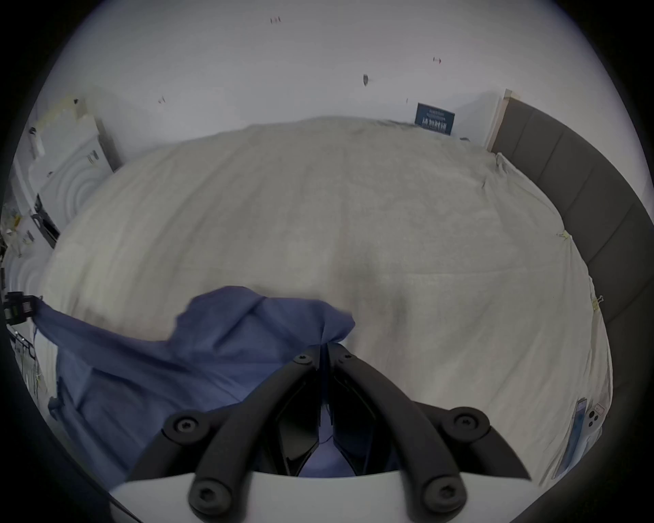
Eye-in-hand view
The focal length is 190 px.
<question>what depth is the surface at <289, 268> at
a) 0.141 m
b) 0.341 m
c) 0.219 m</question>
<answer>c</answer>
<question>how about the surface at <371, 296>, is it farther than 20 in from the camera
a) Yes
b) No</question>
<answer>b</answer>
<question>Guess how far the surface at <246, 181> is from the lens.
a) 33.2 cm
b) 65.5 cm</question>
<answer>a</answer>
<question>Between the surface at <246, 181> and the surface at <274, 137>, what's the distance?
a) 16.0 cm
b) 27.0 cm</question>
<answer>b</answer>
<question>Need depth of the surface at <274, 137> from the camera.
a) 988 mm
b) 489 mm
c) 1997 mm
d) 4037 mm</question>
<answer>b</answer>
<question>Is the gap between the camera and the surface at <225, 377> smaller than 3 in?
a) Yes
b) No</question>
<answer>b</answer>
